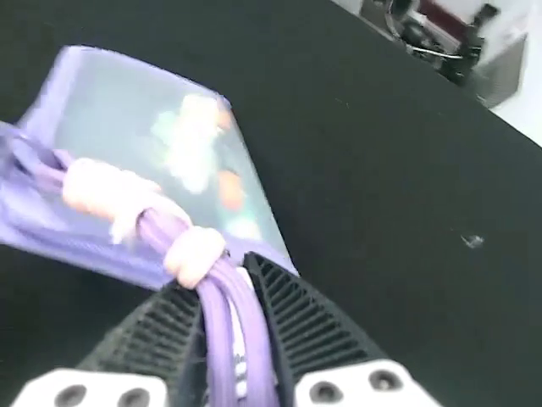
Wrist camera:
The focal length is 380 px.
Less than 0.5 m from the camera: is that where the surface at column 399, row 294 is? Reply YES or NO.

YES

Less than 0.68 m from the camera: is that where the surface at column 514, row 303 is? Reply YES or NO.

YES

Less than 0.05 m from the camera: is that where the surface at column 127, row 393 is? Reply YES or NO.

NO

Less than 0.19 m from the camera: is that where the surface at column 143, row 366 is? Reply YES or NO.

YES

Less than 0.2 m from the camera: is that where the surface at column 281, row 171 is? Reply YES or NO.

NO

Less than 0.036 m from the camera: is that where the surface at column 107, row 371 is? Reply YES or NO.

NO

